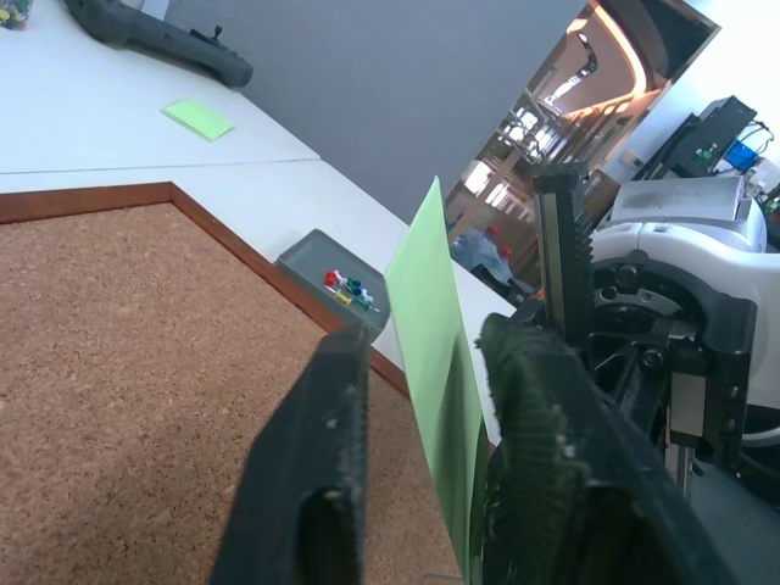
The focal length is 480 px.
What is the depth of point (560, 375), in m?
0.072
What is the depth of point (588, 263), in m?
0.130
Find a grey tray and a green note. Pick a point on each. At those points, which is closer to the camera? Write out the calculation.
Grey tray: pixel (315, 255), depth ≈ 38.8 cm
Green note: pixel (188, 112), depth ≈ 47.5 cm
Comparison: 38.8 < 47.5
Answer: grey tray
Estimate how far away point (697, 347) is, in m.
0.123
